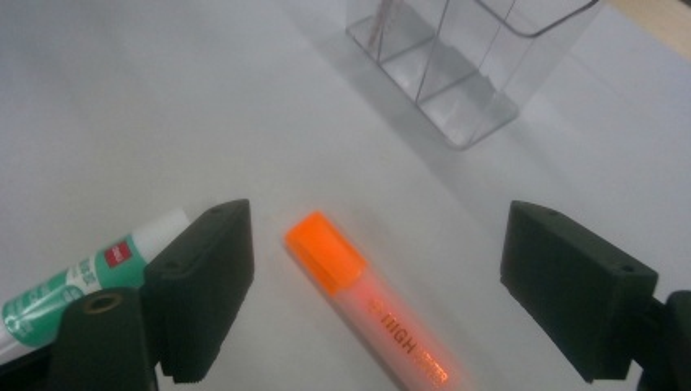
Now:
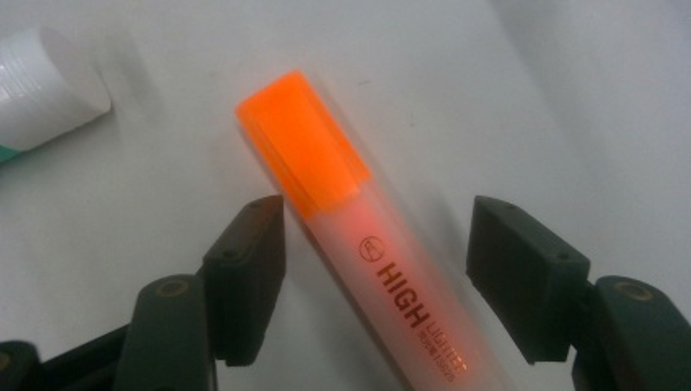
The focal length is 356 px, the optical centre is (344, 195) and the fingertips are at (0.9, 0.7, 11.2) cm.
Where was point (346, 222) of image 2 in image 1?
[357, 292]
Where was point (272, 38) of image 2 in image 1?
[299, 194]
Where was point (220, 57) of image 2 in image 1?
[269, 208]
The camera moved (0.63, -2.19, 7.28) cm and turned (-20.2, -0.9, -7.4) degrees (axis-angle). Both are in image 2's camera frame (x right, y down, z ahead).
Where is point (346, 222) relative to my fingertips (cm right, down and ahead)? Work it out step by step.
In image 1: (357, 292)
Lens distortion: small
With the camera's turn undone = (357, 292) rotated by (20.2, 0.9, 7.4) degrees = (358, 166)
Shift in y = 166 - 222 = -56 px
Pixels from centre = 166 - 195 = -29 px
Depth = (focal length · move down - pixels from centre · move ahead) / shift = (356 · (-2.19) - (-29) · 7.28) / (-56) = (-779.64 - (-211.12)) / (-56) = -568.52 / (-56) = 10.2 cm
Right of the camera = (x - centre x) · depth / focal length = (346 - 344) · 10.2 / 356 = 0.1 cm
Down from the camera = (y - centre y) · depth / focal length = (222 - 195) · 10.2 / 356 = 0.8 cm
Offset = (right, down, depth) - fingertips = (0.1, 0.8, 10.2) - (0.9, 0.7, 11.2) = (-0.8, 0.1, -1.0) cm
Between the fingers? yes
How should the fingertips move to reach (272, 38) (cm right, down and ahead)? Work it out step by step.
In image 1: (299, 194)
Lens distortion: small
With the camera's turn undone = (299, 194) rotated by (20.2, 0.9, 7.4) degrees = (311, 57)
Shift in x = 311 - 272 = 39 px
Pixels from centre = 311 - 344 = -33 px
Depth = (focal length · move right - pixels from centre · move ahead) / shift = (356 · 0.63 - (-33) · 7.28) / 39 = (224.28 - (-240.24)) / 39 = 464.52 / 39 = 11.9 cm
Right of the camera = (x - centre x) · depth / focal length = (272 - 344) · 11.9 / 356 = -2.4 cm
Down from the camera = (y - centre y) · depth / focal length = (38 - 195) · 11.9 / 356 = -5.2 cm
Offset = (right, down, depth) - fingertips = (-2.4, -5.2, 11.9) - (0.9, 0.7, 11.2) = (-3.3, -5.9, 0.7) cm
Between the fingers? no
